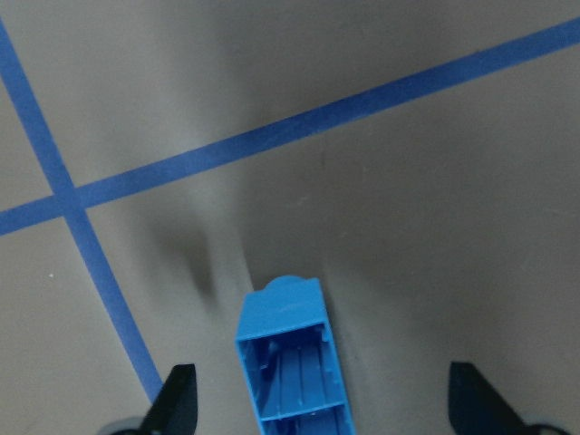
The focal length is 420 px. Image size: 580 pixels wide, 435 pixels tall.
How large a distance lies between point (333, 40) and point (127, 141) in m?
0.095

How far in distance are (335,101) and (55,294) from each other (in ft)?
0.493

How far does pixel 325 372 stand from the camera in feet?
0.521

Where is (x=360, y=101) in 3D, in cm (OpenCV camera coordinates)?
(2.8, -4.9, 17.4)

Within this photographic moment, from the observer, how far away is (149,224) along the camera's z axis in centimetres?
18.4

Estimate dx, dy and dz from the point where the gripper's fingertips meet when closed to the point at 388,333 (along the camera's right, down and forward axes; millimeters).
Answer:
(33, -4, 37)

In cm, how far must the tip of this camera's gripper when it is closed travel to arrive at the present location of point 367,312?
4.4

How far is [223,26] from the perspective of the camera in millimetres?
169

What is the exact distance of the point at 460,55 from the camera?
6.79 inches

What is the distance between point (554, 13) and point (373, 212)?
10.9 centimetres

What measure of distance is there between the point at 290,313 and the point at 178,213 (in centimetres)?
6.8

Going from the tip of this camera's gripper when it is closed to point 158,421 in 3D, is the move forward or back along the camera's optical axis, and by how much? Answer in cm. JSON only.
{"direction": "back", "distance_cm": 4.9}

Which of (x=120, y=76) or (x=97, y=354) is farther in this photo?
(x=97, y=354)

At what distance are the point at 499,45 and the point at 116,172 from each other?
0.168m

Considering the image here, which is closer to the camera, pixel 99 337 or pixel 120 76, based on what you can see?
pixel 120 76

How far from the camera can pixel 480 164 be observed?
0.181 metres

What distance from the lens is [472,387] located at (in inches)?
4.99

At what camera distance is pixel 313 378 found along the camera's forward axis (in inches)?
6.19

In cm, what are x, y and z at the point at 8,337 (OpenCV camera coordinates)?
(-13.1, 5.5, 19.3)

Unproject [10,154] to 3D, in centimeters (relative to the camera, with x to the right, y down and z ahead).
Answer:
(-11.9, -2.7, 17.6)

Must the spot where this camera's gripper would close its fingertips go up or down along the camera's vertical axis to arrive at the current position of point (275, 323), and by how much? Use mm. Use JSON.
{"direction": "up", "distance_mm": 21}

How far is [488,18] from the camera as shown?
0.557 ft

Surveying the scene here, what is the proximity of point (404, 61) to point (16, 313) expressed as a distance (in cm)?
20.4

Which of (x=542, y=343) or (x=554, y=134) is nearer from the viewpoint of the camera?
(x=554, y=134)

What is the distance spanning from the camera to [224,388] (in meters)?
0.202
